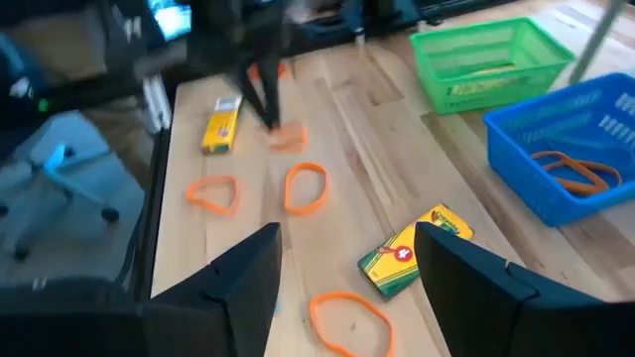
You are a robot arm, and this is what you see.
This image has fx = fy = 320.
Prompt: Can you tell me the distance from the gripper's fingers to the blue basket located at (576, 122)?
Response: 34.9 centimeters

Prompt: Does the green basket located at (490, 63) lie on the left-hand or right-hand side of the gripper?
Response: Right

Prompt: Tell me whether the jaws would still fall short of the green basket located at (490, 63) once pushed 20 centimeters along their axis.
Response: Yes

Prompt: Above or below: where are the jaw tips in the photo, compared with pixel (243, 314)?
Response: Above

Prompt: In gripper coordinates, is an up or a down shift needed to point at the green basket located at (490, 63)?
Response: Up

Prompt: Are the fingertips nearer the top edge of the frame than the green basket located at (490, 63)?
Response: No

